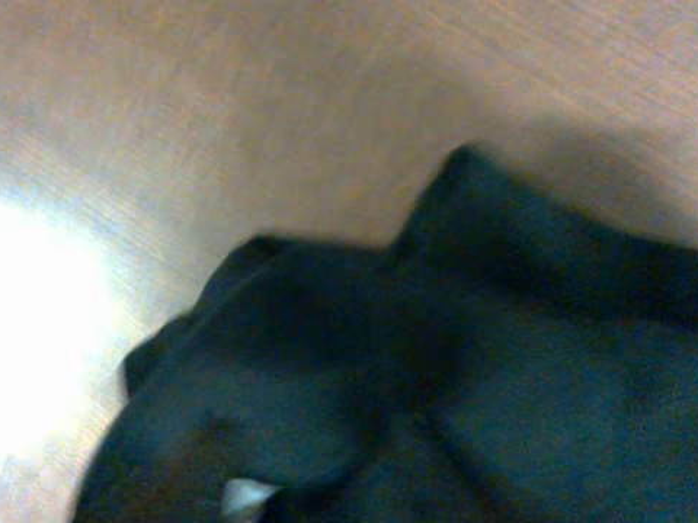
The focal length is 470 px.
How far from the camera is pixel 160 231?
8.36 inches

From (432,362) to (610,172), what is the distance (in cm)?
10.7

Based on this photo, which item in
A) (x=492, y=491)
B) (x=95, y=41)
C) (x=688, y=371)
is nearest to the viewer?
(x=492, y=491)

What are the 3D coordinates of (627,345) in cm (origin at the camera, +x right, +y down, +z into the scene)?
(11.0, 3.3, 19.5)

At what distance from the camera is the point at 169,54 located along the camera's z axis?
8.36 inches

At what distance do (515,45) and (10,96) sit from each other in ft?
0.774

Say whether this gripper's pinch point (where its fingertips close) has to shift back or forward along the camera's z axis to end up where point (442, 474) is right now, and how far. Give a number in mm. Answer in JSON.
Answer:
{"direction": "back", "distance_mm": 27}

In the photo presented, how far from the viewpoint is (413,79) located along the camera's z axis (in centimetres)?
20.5

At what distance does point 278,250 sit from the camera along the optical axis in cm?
20.5

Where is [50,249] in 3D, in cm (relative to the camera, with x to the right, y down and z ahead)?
(-14.3, -0.6, 21.6)

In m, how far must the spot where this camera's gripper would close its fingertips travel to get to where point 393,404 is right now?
0.103

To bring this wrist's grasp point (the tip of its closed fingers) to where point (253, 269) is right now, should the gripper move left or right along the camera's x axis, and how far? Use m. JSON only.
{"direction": "left", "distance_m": 0.035}

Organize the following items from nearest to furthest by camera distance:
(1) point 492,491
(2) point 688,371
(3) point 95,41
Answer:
(1) point 492,491, (2) point 688,371, (3) point 95,41

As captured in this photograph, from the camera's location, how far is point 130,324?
0.699ft

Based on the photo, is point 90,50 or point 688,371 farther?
point 90,50

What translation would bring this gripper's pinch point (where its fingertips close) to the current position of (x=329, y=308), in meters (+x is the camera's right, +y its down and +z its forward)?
(-0.002, -0.015, 0.104)

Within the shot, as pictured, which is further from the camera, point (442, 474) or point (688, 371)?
point (688, 371)

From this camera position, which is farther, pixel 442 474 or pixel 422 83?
pixel 422 83

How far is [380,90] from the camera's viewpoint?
0.206 meters

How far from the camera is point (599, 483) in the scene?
19.5 centimetres

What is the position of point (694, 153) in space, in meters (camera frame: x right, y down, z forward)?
(0.139, -0.044, 0.199)

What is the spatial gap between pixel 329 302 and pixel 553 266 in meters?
0.093

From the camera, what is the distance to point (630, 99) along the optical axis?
20.0 cm

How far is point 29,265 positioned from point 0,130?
6.8 centimetres

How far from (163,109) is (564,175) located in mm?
179

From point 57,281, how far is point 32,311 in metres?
0.020

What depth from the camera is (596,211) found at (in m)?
0.201
